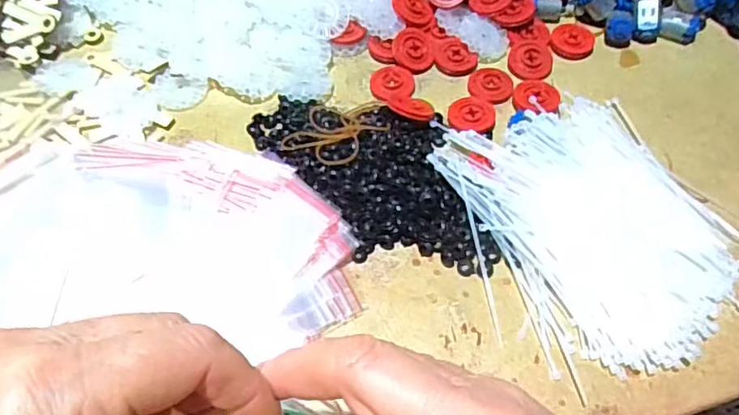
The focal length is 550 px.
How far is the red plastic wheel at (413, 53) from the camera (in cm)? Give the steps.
Opposite edges: (413, 28), (413, 74)
Real size ≈ 3.5 cm
Apparent size = 74 − 28 = 46 px
Depth = focal length × real size / apparent size = 550 × 3.5 / 46 = 41.8 cm
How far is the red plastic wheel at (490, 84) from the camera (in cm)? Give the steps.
Opposite edges: (467, 86), (513, 86)
Real size ≈ 3.4 cm
Apparent size = 513 − 467 = 46 px
Depth = focal length × real size / apparent size = 550 × 3.4 / 46 = 40.7 cm
